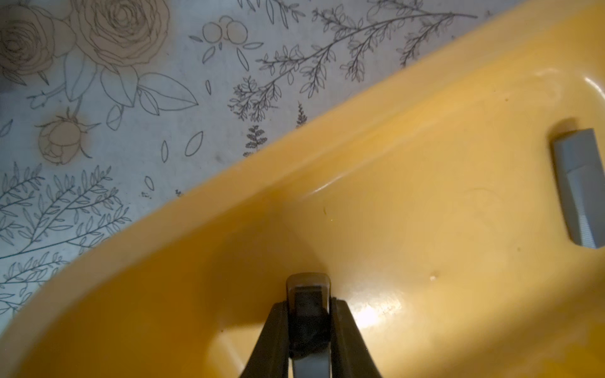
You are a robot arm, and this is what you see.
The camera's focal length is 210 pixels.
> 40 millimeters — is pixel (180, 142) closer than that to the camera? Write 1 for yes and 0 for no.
0
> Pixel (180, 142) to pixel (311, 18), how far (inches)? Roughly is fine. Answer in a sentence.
In the real scene, pixel (180, 142) and pixel (311, 18) are separated by 3 inches, point to point.
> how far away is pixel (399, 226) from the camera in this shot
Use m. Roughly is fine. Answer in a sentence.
Pixel (399, 226) has a depth from the camera of 0.10 meters.
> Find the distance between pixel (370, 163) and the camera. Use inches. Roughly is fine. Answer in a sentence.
The distance between the lens and pixel (370, 163) is 4 inches.
